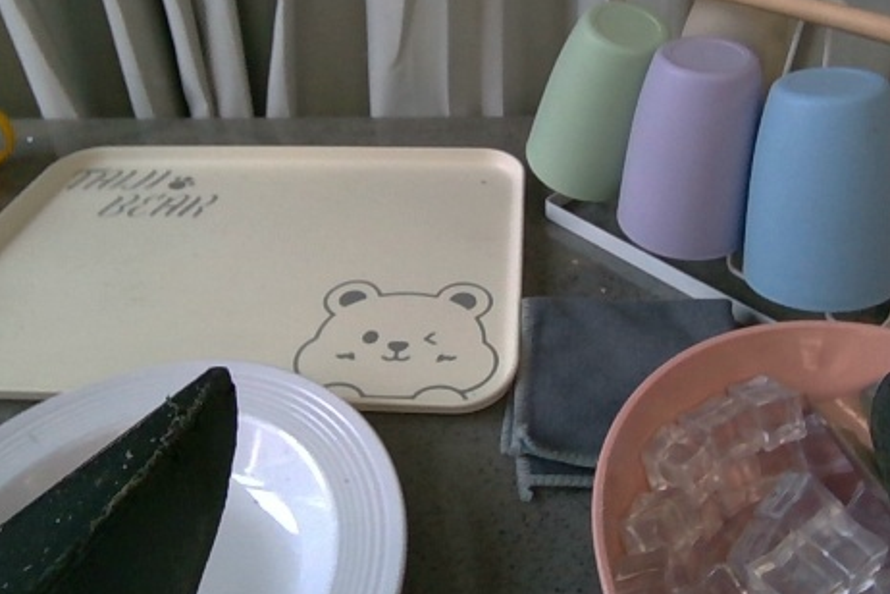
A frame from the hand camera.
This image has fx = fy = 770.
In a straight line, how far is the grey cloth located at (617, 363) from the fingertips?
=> approximately 318 mm
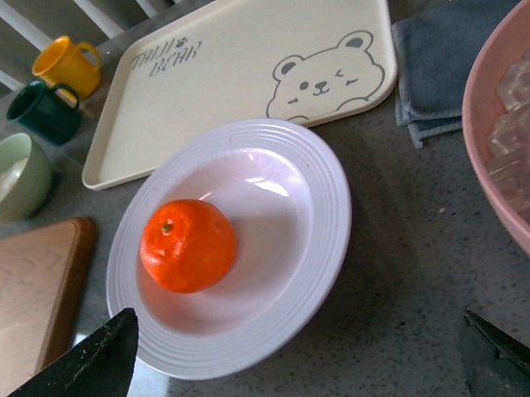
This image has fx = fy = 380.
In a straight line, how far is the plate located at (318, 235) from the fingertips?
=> approximately 166 mm
